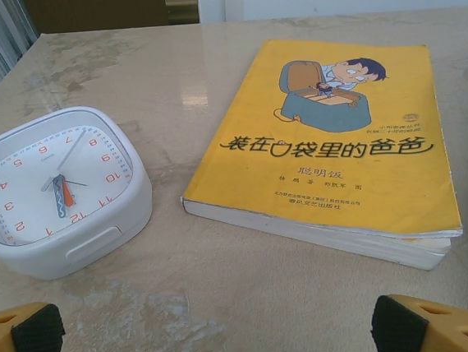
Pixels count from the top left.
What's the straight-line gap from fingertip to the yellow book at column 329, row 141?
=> 15.7 centimetres
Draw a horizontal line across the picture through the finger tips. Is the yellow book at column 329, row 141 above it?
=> yes
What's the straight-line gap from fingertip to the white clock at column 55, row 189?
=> 13.0 centimetres
